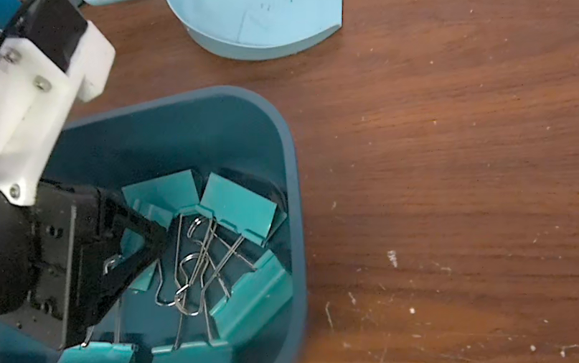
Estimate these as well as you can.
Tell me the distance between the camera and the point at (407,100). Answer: roughly 331 mm
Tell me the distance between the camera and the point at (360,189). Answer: roughly 309 mm
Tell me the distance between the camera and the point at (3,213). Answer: roughly 193 mm
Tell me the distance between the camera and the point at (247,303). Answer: roughly 270 mm
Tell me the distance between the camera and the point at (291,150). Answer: roughly 250 mm
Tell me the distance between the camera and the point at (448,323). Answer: roughly 265 mm
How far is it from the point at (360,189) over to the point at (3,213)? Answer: roughly 202 mm
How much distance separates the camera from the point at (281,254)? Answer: roughly 291 mm
